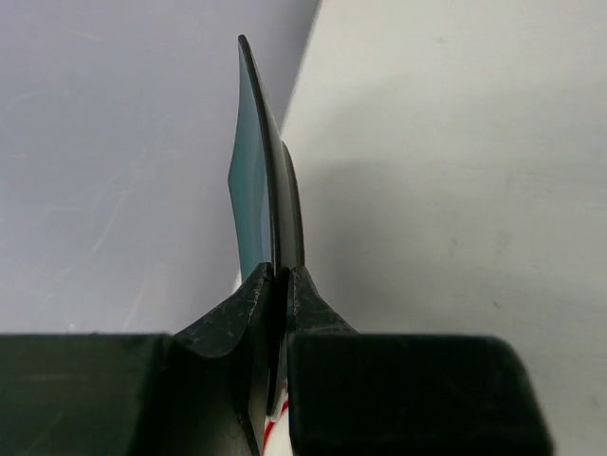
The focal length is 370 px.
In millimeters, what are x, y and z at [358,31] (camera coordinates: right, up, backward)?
(62, 198, -367)

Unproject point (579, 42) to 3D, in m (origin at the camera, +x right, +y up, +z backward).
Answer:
(0.174, 0.117, -0.227)

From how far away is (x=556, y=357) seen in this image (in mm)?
202

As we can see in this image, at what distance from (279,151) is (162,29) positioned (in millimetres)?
305

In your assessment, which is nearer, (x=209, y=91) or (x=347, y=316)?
(x=347, y=316)

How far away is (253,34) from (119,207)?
0.254 m

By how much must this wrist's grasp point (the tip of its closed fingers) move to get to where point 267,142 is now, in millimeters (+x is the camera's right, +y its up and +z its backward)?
(-6, 53, -4)

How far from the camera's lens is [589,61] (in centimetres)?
22.1

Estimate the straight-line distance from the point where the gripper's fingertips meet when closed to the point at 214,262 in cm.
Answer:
32.5

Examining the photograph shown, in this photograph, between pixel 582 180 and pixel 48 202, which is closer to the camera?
pixel 582 180

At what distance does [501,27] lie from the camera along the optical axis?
26.4 cm

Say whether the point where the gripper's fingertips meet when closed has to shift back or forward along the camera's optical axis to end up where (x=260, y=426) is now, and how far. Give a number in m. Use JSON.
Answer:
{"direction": "back", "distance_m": 0.061}

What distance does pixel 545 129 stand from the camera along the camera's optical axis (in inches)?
9.03

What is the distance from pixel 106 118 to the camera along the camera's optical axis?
1.172 ft

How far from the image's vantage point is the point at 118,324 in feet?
1.318

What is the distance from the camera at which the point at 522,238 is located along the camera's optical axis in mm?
226

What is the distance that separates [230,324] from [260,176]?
0.086m

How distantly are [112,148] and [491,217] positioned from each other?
1.119 feet

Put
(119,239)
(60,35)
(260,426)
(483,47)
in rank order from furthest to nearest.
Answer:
(119,239) > (60,35) > (483,47) > (260,426)

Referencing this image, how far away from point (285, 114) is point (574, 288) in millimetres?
323

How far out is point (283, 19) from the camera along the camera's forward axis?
0.463 meters

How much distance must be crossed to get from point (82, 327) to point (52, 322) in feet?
0.090

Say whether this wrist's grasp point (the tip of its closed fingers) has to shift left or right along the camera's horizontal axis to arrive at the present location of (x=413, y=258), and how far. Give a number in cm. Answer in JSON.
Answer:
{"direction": "right", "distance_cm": 9.1}

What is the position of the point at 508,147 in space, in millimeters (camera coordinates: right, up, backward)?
(140, 55, -243)

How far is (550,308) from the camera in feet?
0.684

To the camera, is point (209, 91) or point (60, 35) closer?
point (60, 35)

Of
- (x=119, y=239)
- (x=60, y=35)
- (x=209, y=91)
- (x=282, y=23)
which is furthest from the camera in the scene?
(x=282, y=23)
